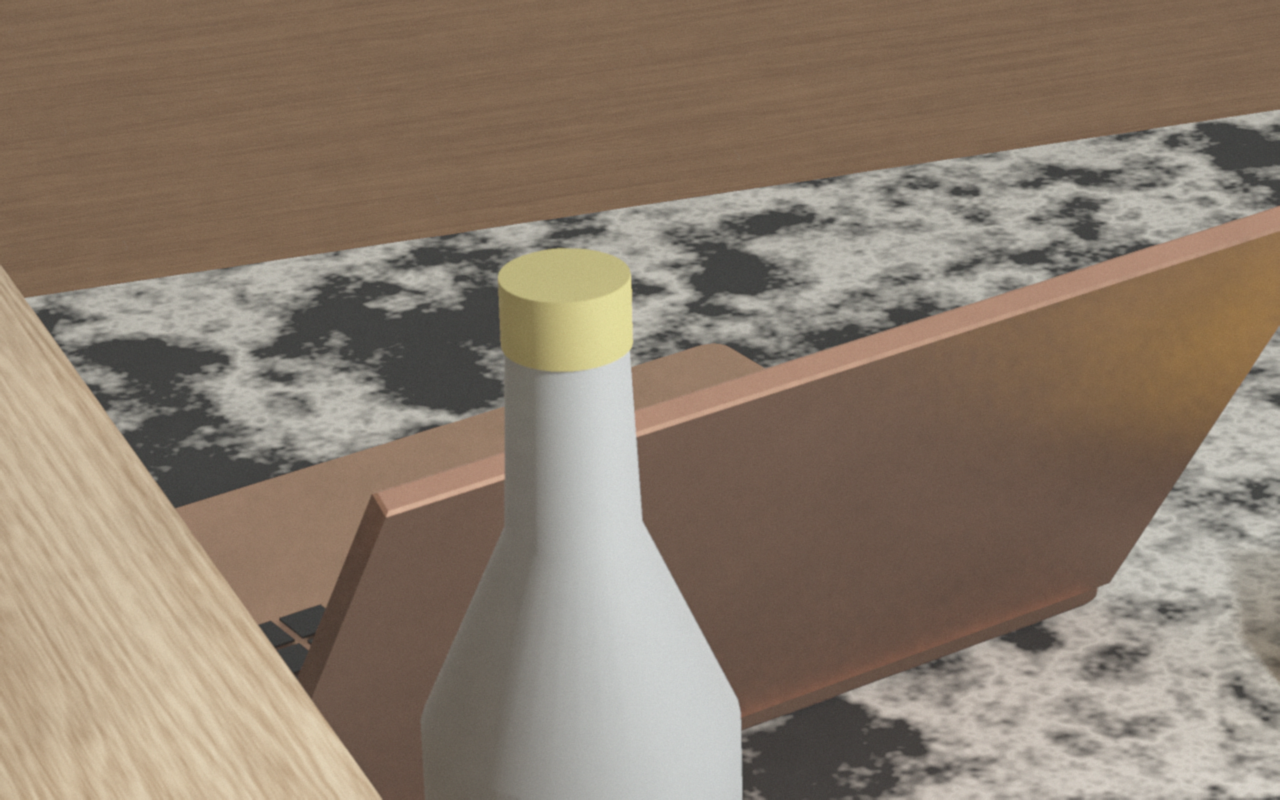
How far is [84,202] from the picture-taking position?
145.35 inches

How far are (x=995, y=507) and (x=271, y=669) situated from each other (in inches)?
20.02

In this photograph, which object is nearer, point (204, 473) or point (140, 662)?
point (140, 662)

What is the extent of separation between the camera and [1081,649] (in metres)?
1.416

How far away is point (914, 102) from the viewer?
385.0 centimetres

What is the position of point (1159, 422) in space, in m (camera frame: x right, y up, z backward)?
(0.163, -0.007, -1.344)

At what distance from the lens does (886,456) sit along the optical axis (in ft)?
4.113

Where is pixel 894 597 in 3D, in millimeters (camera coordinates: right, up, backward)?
(80, -62, -1350)

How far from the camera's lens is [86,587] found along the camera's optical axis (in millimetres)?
892

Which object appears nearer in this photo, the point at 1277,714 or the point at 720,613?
the point at 720,613

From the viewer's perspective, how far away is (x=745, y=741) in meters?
1.367

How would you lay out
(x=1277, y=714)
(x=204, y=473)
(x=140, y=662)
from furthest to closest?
(x=204, y=473)
(x=1277, y=714)
(x=140, y=662)

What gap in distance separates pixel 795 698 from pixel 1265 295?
0.673 feet

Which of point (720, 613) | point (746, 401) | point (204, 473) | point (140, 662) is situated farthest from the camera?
point (204, 473)

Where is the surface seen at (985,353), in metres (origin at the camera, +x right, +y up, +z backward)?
(0.099, 0.013, -1.229)

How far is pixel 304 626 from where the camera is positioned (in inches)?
55.77

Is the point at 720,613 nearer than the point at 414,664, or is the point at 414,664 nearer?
the point at 414,664

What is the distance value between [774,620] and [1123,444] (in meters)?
0.127

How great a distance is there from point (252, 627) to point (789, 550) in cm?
41.9

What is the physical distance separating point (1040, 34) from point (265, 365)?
2442 mm

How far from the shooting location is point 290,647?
4.606ft

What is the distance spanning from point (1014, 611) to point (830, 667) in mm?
79

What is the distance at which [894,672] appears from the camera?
1400 mm
